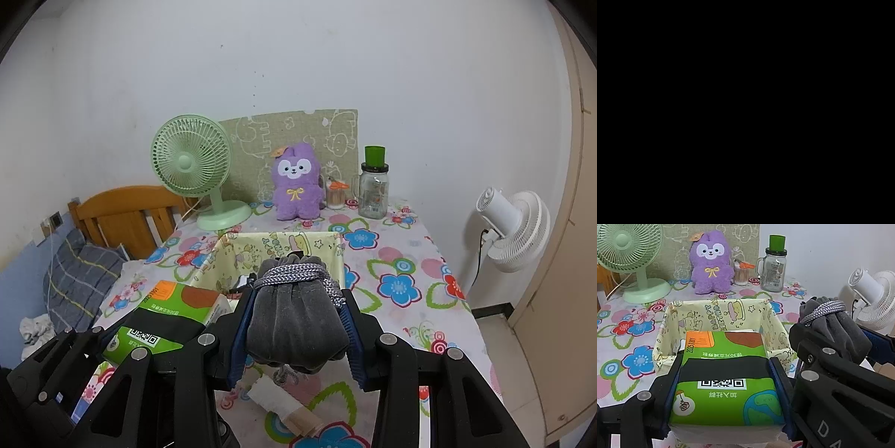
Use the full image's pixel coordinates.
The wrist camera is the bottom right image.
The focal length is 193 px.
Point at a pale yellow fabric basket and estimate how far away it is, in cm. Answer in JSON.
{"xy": [692, 316], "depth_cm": 36.7}
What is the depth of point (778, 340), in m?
0.297
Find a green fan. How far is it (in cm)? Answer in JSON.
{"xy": [627, 248], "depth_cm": 42.7}
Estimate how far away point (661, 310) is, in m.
0.519
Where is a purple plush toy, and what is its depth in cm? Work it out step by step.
Location: (711, 266)
Opposite edges: (691, 264), (730, 260)
Span in pixels = √((730 - 691)² + (264 - 260)²) = 39 px
Actual span ≈ 12.8 cm
Depth = focal length × actual span / span in pixels = 193 × 12.8 / 39 = 63.3 cm
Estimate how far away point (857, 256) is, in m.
0.733
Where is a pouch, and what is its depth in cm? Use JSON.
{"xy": [836, 322], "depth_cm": 10.9}
